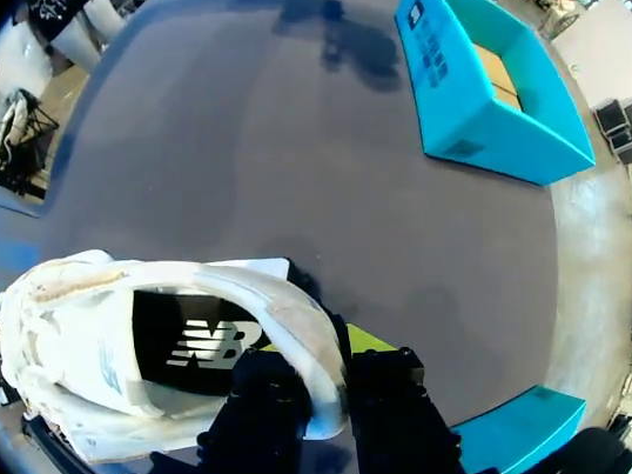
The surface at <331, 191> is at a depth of 11.0 inches.
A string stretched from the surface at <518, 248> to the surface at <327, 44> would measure 17.8 inches.
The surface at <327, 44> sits 12.2 inches from the camera.
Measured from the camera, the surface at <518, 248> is 11.8 inches away.
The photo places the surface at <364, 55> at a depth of 12.3 inches.
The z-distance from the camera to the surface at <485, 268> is 11.3 inches.
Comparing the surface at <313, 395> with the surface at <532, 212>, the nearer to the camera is the surface at <313, 395>.
